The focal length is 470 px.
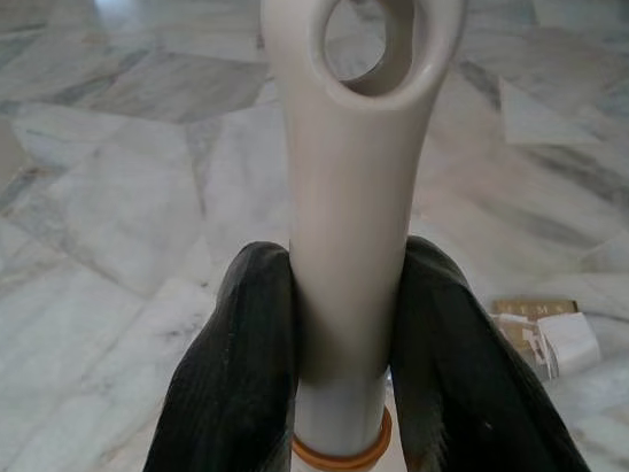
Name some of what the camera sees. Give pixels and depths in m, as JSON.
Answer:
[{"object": "cream broom handle", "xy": [354, 194], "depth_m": 0.069}]

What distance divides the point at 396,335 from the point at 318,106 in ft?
0.15

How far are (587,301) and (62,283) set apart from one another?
102.8 centimetres

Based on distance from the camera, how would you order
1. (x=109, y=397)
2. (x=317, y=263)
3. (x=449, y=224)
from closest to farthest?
(x=317, y=263) < (x=109, y=397) < (x=449, y=224)

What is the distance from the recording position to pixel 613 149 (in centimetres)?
111.3

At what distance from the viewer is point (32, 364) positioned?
0.85 metres

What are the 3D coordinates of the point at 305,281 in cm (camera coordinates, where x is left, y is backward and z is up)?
(0.1, -7.8, -0.8)

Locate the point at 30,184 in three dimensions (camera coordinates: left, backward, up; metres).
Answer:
(0.700, -1.142, 0.127)

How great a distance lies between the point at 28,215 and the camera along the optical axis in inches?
42.40

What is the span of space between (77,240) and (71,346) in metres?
0.26

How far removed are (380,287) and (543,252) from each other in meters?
0.97

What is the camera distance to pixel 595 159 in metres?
1.10

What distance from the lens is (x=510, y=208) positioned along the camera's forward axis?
1.02 m

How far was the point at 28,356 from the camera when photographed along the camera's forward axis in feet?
2.82

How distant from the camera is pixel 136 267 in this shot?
0.97m

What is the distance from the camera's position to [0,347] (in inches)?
34.42

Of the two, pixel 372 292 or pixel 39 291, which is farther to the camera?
pixel 39 291

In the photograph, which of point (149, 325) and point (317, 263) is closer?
point (317, 263)
